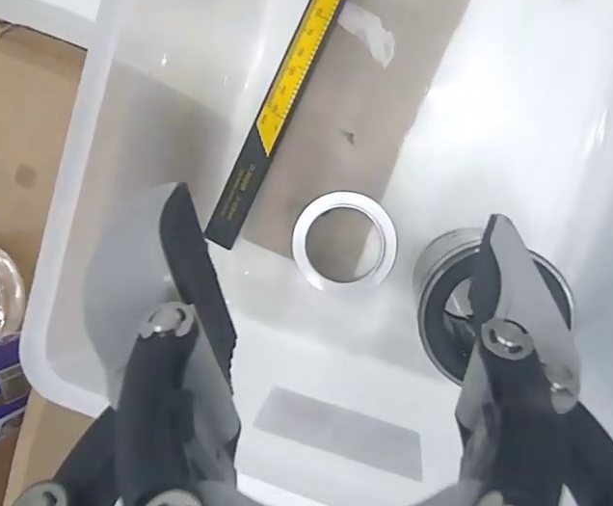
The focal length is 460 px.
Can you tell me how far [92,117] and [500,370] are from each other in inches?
5.64

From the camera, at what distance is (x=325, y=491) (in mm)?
143

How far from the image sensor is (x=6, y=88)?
26.1 centimetres

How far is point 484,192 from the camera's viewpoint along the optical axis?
0.694ft

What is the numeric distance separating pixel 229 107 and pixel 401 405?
0.564ft

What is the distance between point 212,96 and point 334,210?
8.3 cm

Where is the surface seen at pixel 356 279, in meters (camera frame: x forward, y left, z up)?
(0.228, -0.025, -0.013)

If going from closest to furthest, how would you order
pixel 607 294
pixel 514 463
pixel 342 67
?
pixel 514 463
pixel 607 294
pixel 342 67

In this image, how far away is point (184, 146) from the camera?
0.715 feet

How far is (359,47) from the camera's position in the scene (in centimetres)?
21.5

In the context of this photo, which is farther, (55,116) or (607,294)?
(55,116)

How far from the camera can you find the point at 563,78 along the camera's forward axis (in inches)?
7.78

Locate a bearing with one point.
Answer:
[442,296]

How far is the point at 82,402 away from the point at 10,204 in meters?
0.16

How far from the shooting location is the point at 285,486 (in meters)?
0.14

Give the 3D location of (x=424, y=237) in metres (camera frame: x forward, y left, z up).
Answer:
(0.220, -0.057, 0.007)

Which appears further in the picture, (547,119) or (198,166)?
(198,166)

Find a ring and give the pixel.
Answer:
(346, 240)

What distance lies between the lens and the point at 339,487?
143 millimetres
